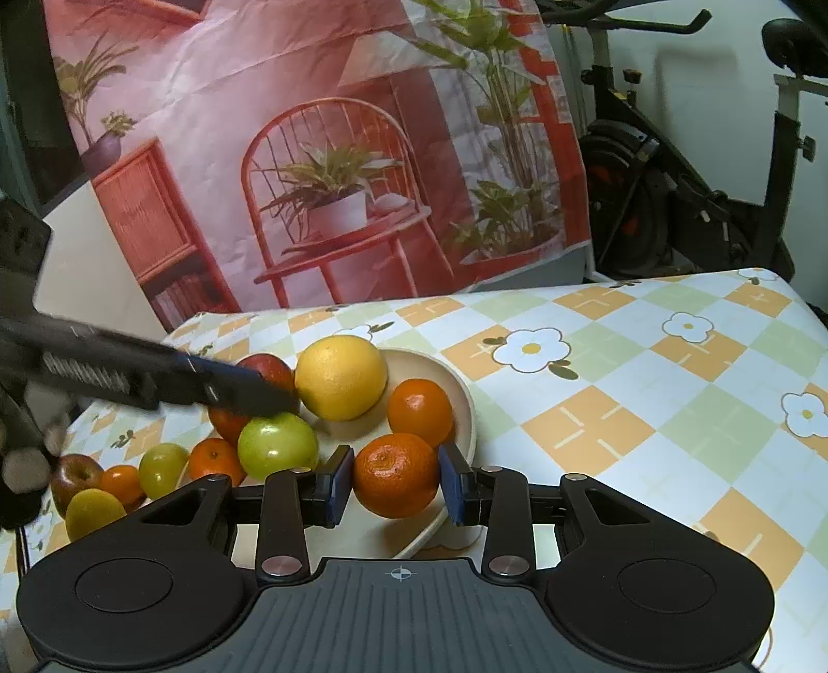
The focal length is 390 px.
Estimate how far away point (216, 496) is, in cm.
7.7
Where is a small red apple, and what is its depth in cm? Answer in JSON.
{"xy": [78, 473], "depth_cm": 23.5}
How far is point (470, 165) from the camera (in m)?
0.871
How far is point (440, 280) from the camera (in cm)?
99.6
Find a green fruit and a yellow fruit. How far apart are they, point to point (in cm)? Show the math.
Green fruit: pixel (280, 442), depth ≈ 18.7 cm
Yellow fruit: pixel (340, 372), depth ≈ 22.7 cm
Gap across the image ≈ 4.4 cm
Depth gap = 22.7 - 18.7 = 4.0 cm
Distance = √(gap across the image² + depth gap²) = √(4.4² + 4.0²) = 5.9 cm
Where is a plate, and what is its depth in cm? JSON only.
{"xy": [363, 533], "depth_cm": 17.7}
